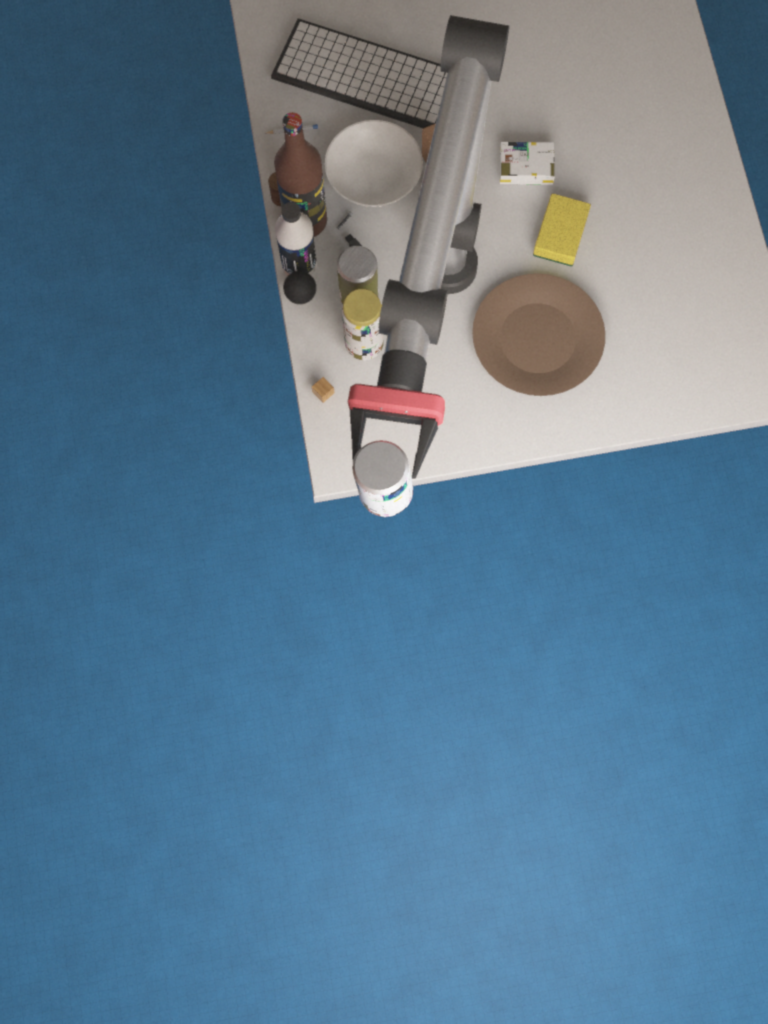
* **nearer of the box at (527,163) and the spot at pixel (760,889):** The box at (527,163)
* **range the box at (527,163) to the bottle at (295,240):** 0.45 m
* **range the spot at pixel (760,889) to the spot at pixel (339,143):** 1.74 m
